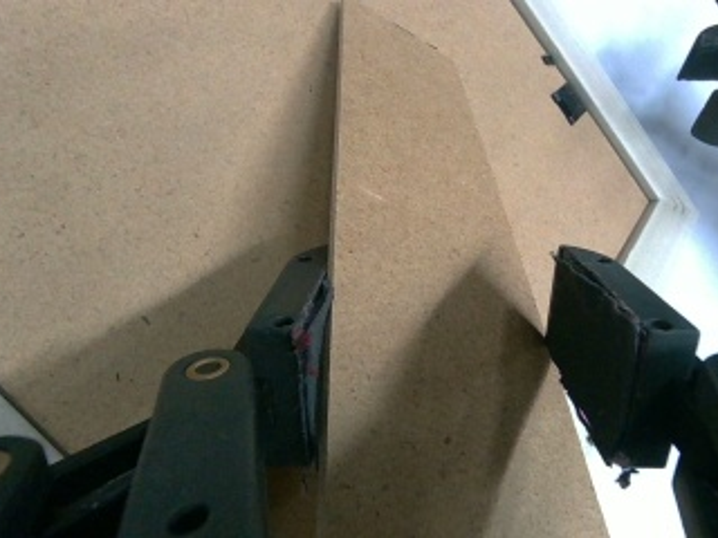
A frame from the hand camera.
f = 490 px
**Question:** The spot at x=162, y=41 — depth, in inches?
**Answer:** Approximately 4.5 inches.

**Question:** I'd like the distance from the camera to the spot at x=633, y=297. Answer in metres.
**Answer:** Roughly 0.076 metres from the viewpoint.

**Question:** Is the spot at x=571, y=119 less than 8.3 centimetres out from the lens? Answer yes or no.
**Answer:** no

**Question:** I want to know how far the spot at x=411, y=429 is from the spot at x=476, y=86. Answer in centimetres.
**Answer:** Just about 13.0 centimetres.

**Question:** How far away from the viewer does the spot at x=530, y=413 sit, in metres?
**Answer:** About 0.083 metres from the camera.

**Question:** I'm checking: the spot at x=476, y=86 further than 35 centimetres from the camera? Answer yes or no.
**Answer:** no

